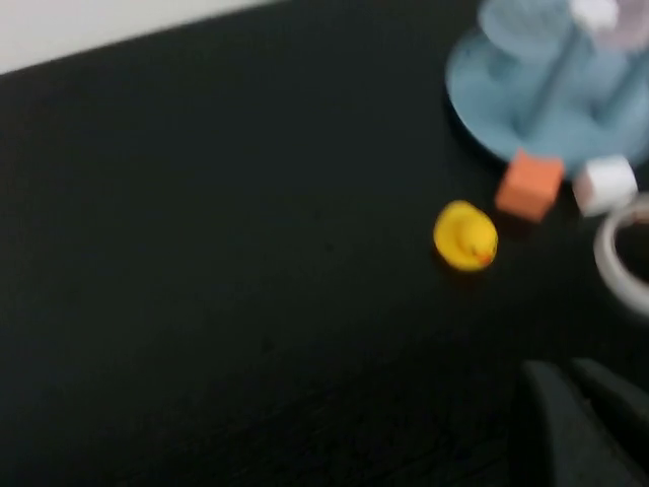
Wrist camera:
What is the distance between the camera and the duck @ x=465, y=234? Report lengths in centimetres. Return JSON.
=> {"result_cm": 47.0}
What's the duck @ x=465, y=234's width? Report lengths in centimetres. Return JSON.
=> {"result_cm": 5.7}
